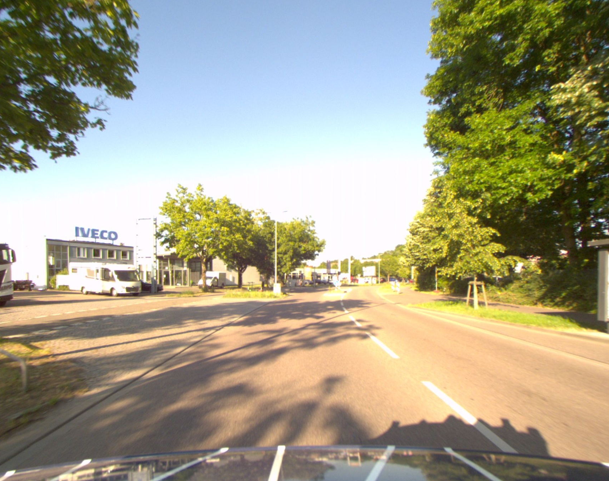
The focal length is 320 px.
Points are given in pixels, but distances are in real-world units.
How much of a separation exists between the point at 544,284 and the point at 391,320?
910cm

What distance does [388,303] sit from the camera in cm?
2400

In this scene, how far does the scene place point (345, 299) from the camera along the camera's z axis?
26450 millimetres

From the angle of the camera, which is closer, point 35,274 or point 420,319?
point 420,319

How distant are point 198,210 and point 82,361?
25121mm

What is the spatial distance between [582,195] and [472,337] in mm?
9503

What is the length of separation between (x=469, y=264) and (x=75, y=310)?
62.5 feet

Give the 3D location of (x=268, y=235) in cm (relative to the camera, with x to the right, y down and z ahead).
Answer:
(-412, -46, 3697)

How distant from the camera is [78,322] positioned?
11.3 m

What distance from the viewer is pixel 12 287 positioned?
15.4 m

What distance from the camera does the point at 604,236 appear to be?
16625 mm

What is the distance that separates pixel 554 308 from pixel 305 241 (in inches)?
1938

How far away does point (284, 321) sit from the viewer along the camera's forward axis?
12915 millimetres

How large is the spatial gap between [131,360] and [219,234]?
26.4 m

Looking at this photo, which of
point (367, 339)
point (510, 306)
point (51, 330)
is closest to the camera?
point (367, 339)

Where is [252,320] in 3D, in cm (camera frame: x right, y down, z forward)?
(-217, 335, 1313)

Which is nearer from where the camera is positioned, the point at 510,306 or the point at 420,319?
the point at 420,319

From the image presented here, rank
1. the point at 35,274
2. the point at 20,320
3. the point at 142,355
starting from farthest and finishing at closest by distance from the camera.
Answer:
the point at 35,274 > the point at 20,320 > the point at 142,355

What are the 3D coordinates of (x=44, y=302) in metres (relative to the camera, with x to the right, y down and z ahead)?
(-15.83, 3.74, 18.30)

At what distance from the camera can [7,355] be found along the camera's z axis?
6.36 m

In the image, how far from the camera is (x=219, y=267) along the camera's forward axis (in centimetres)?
5931

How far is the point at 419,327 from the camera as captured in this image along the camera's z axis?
11.5 meters
